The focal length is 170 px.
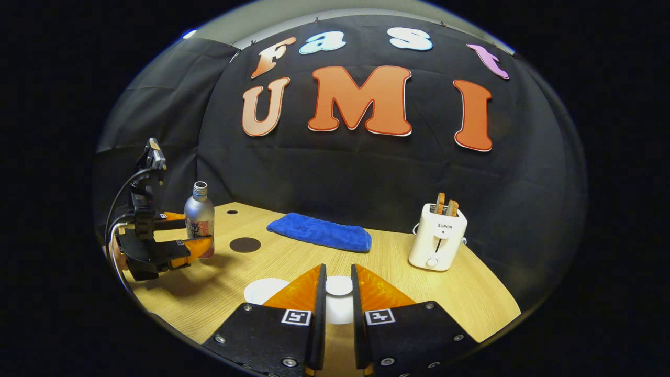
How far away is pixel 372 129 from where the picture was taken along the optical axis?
1.560 ft

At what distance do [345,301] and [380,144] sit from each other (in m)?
0.485

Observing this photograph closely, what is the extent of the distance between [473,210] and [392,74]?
1.882 ft

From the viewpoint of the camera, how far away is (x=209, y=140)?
75.0cm

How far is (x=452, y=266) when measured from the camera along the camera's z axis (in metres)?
0.321

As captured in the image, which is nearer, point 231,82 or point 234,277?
point 234,277

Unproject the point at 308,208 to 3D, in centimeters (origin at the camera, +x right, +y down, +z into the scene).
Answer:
(-11.1, 6.9, 64.5)

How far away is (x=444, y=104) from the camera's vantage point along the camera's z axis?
359 mm

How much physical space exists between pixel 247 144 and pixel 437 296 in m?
0.893

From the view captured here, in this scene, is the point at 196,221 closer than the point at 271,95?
Yes

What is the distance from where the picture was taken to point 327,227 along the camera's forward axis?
1.841 feet

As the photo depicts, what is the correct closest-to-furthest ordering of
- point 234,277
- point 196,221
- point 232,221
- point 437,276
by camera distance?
point 196,221 < point 234,277 < point 437,276 < point 232,221

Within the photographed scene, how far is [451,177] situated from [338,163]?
1.231 ft

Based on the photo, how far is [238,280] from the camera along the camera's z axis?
10.06 inches

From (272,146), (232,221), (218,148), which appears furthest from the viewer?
(218,148)

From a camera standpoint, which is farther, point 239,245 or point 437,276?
point 239,245

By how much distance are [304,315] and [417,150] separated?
1.674ft

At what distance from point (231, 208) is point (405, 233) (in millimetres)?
781

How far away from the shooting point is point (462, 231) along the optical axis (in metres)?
0.277

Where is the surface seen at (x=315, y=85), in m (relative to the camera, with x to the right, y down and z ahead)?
(-0.080, -0.452, 0.495)

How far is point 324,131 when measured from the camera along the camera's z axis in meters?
0.536

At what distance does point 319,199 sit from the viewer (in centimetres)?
62.0

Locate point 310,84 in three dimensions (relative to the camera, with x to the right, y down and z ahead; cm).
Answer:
(-10.1, -46.3, 50.1)
